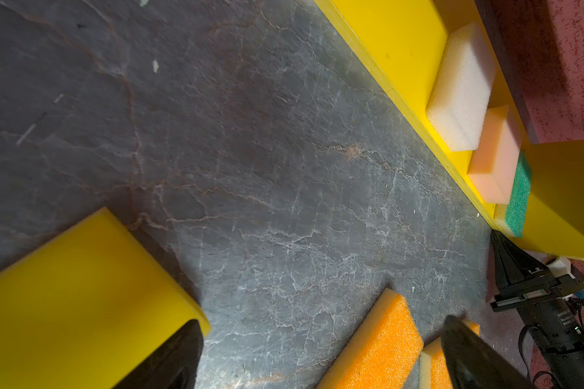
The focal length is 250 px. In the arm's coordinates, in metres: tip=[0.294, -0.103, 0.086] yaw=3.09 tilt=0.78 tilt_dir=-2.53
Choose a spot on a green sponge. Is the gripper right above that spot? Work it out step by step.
Green sponge: at (510, 214)
Where the gripper would land: (243, 275)
Error right in the picture: about 0.390 m
Error up in the picture: about 0.010 m
Picture right, in the arm's axes = (cos(yaw), sin(yaw)) = (cos(3.09), sin(3.09)) = (-0.999, 0.052)
Picture up, in the arm's axes = (-sin(yaw), cos(yaw)) = (-0.052, -0.999)
Move = error right * picture right + error up * picture up = 0.390 * (-0.999, 0.052) + 0.010 * (-0.052, -0.999) = (-0.390, 0.010) m
Goal = tip + move = (0.294, -0.103) + (-0.390, 0.010) = (-0.096, -0.093) m
Distance to move = sqrt((-0.390)^2 + 0.010^2) = 0.390 m
Lined up (within 0.02 m)? 0.390 >= 0.02, so no
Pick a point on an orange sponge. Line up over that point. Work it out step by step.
Orange sponge: at (435, 357)
Where the gripper would land: (243, 275)
Error right in the picture: about 0.208 m
Error up in the picture: about -0.126 m
Picture right, in the arm's axes = (cos(yaw), sin(yaw)) = (cos(3.09), sin(3.09)) = (-0.999, 0.052)
Picture up, in the arm's axes = (-sin(yaw), cos(yaw)) = (-0.052, -0.999)
Move = error right * picture right + error up * picture up = 0.208 * (-0.999, 0.052) + (-0.126) * (-0.052, -0.999) = (-0.201, 0.137) m
Goal = tip + move = (0.294, -0.103) + (-0.201, 0.137) = (0.093, 0.034) m
Distance to move = sqrt((-0.201)^2 + 0.137^2) = 0.243 m
Already lined up (within 0.02 m)? 0.243 >= 0.02, so no
